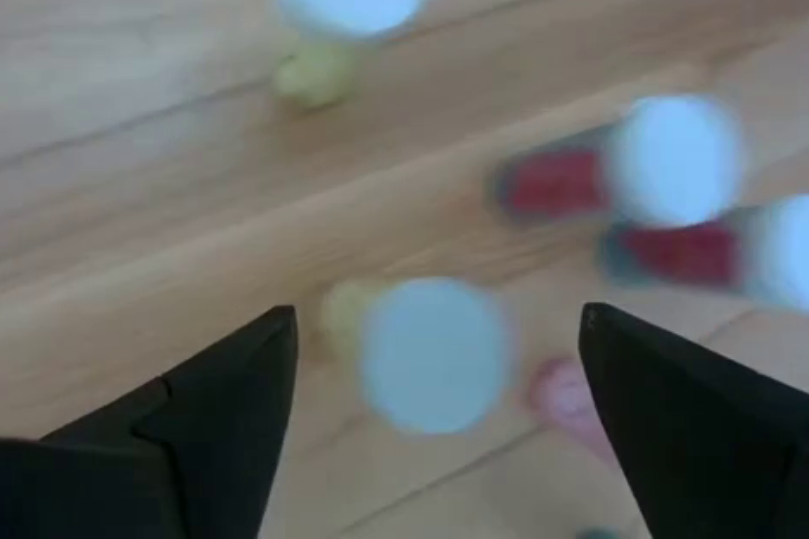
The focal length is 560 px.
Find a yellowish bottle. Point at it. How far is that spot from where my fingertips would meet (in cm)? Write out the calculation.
Where the fingertips would meet: at (439, 331), depth ≈ 11.0 cm
Yellowish bottle: at (427, 355), depth ≈ 9.3 cm
Forward = object depth - fingertip depth = 9.3 - 11.0 = -1.7 cm
Right of the fingertips ≈ -0.3 cm
Down from the fingertips ≈ 0.1 cm
Straight-line distance = √(forward² + right² + down²) = √((-1.7)² + (-0.3)² + 0.1²) = 1.7 cm
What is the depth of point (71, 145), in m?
0.136
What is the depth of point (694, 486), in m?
0.073
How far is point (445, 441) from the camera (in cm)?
16.2
